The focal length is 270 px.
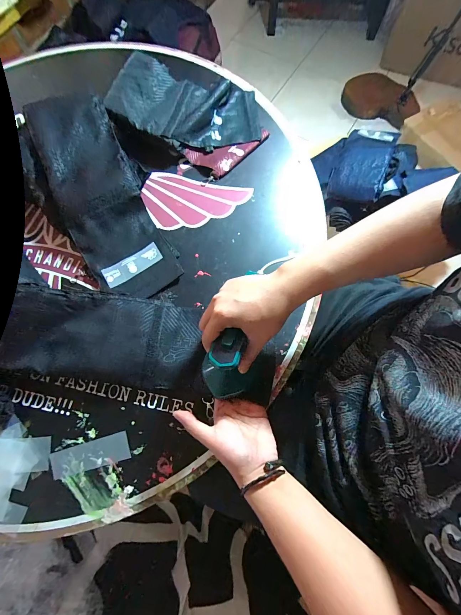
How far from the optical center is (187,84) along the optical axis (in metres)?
0.531

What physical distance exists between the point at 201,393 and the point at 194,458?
0.092 metres

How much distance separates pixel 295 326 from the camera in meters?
0.443

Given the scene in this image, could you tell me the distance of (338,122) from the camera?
1284mm

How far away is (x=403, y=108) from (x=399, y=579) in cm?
155.4

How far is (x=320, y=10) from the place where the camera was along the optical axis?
1261 mm

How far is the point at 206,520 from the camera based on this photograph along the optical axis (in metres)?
0.695

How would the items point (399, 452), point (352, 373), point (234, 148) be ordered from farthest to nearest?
1. point (234, 148)
2. point (352, 373)
3. point (399, 452)

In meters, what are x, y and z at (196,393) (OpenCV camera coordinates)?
(-0.053, 0.134, 0.421)

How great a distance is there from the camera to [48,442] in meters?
0.414

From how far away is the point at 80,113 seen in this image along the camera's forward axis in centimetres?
50.7

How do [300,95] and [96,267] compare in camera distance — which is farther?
[300,95]

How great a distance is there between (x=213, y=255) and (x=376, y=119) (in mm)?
1222

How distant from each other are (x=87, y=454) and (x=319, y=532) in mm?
334

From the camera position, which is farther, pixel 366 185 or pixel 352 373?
pixel 366 185

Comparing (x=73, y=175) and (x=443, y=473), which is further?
(x=73, y=175)

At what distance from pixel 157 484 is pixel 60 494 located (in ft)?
0.476

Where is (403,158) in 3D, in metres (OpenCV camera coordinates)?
(0.481, -0.414, 0.747)

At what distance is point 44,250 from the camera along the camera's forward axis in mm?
500

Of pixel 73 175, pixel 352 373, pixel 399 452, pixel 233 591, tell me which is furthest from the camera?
pixel 233 591

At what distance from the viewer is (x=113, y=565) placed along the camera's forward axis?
0.576 metres

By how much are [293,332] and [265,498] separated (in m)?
0.230

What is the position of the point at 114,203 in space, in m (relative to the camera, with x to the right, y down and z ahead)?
(-0.206, -0.185, 0.475)
